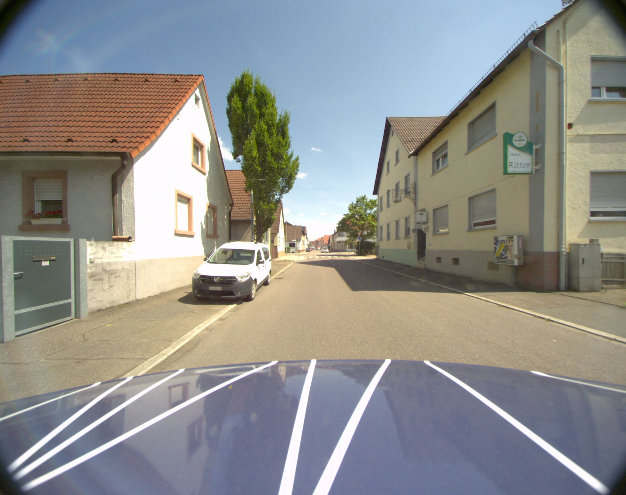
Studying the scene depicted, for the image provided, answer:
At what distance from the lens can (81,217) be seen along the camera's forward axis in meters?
5.96

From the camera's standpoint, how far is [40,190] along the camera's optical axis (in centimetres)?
607

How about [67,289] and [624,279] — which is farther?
[624,279]

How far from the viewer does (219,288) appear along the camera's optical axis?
5862 mm

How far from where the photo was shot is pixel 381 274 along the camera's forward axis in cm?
1338

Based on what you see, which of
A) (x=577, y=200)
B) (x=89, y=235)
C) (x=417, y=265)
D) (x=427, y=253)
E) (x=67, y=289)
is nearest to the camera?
(x=67, y=289)

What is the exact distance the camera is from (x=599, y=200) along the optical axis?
6.83 meters

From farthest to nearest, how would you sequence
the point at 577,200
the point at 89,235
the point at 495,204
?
the point at 495,204, the point at 577,200, the point at 89,235

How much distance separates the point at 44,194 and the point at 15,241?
1.44 metres

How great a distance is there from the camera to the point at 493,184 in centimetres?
881

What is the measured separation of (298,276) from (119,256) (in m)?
8.56

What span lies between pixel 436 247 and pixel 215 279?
12.4m

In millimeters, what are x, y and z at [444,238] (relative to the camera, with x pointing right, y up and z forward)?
(7320, 654, 12362)

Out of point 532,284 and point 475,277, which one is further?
point 475,277

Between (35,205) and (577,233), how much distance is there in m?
15.9

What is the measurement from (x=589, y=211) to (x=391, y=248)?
15094mm

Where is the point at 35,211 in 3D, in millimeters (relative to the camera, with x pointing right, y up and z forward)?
(-7791, 1073, 6151)

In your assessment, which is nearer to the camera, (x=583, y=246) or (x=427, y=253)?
(x=583, y=246)

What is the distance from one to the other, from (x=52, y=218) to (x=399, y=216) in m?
20.0

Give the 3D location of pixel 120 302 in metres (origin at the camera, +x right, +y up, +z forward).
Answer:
(-4.97, -1.36, 5.64)

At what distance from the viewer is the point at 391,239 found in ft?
71.3

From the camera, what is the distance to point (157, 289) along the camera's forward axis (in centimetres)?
693

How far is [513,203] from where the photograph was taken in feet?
25.9
